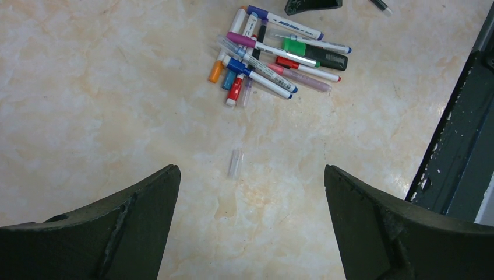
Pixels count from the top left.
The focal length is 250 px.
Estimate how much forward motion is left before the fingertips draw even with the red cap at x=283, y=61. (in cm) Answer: 24.2
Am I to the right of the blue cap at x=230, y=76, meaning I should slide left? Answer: yes
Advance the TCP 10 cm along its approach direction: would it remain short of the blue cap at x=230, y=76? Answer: yes
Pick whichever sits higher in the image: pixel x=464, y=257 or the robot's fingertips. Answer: the robot's fingertips
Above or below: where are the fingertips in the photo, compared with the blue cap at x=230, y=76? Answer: below
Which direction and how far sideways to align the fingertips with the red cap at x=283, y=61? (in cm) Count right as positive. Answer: +4.8
